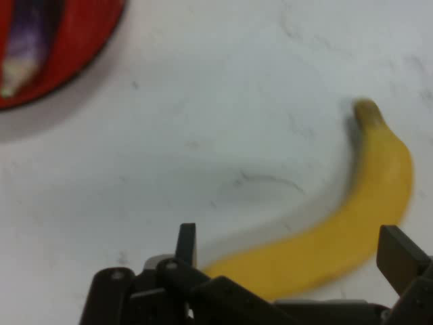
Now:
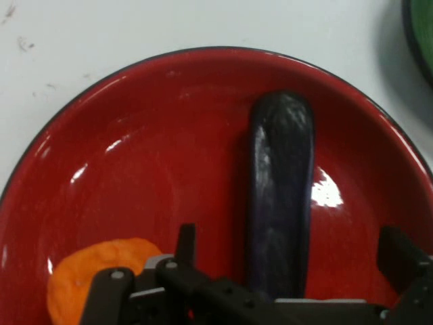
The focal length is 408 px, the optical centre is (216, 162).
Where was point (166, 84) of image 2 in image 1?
out of view
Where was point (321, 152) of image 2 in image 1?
out of view
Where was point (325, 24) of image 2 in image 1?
out of view
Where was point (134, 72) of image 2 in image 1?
out of view
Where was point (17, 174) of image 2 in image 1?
out of view
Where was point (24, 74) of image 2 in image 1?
out of view
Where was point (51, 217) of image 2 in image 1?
out of view
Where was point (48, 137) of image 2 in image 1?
out of view
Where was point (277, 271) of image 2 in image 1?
out of view
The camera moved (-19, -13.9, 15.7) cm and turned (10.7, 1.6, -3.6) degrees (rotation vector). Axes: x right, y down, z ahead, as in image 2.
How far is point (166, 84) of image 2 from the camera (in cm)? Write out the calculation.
Match in image 1: out of view, so can't triangulate
Depth by eye ≈ 26.4 cm
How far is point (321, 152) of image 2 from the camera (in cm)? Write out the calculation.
Match in image 1: out of view, so can't triangulate
Depth by eye ≈ 26.0 cm
